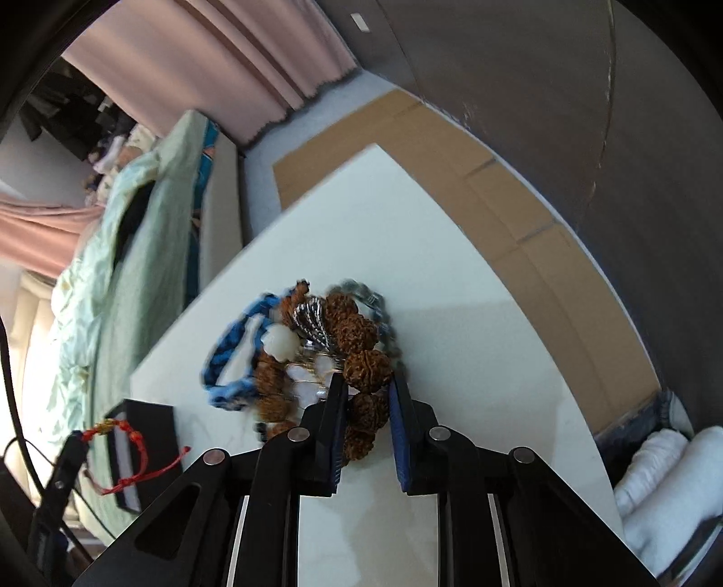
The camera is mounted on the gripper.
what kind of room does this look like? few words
a bedroom
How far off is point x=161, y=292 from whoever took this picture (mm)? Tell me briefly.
About 440 mm from the camera.
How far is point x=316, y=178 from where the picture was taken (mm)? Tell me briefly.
The camera is 932 mm from point x=316, y=178.
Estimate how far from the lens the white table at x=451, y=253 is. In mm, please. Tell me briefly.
Its depth is about 141 mm.
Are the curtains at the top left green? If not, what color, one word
Pink
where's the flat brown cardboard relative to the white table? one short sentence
The cardboard is on the floor next to the white table.
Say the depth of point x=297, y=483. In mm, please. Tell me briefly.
It's roughly 64 mm from the lens.
